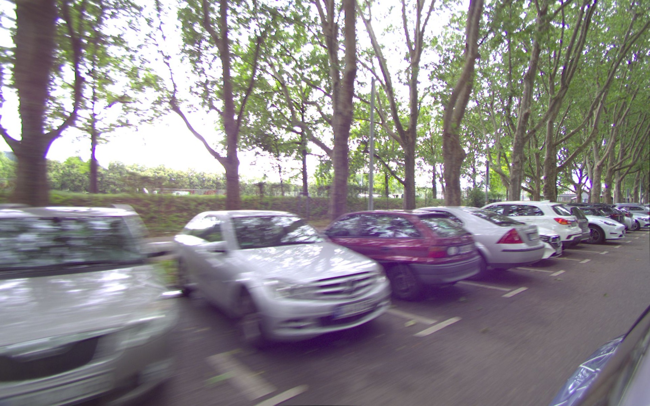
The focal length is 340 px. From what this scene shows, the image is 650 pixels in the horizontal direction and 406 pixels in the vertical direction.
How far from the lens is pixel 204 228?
5212mm

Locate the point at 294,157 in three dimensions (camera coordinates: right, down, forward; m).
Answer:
(-2.22, -3.35, 28.01)

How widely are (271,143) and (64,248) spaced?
25.0m

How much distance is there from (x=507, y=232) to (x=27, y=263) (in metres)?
7.21

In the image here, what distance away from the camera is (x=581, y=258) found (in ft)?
29.9

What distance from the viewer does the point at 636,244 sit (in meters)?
12.4

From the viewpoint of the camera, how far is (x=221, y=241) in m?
4.31

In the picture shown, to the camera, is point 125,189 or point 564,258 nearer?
point 564,258

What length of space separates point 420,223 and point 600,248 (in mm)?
9887

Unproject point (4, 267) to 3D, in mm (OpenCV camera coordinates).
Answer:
(-3249, 678, 3459)

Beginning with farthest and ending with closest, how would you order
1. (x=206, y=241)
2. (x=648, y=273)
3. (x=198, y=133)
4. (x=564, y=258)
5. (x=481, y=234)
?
(x=198, y=133) > (x=564, y=258) > (x=648, y=273) > (x=481, y=234) > (x=206, y=241)

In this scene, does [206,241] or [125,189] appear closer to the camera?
[206,241]

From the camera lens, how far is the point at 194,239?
5.32m

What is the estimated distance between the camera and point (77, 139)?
811 inches

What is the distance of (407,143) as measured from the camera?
79.2 ft

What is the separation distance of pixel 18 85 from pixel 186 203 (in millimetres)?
13838

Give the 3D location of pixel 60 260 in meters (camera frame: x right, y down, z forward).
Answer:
(-2.79, 0.63, 3.60)

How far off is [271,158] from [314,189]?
9.36 metres

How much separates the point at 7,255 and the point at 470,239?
5970 mm

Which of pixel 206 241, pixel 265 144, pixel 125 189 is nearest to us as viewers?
pixel 206 241

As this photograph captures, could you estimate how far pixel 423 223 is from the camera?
17.3 ft

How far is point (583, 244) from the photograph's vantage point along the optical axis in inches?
482

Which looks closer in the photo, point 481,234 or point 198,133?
point 481,234
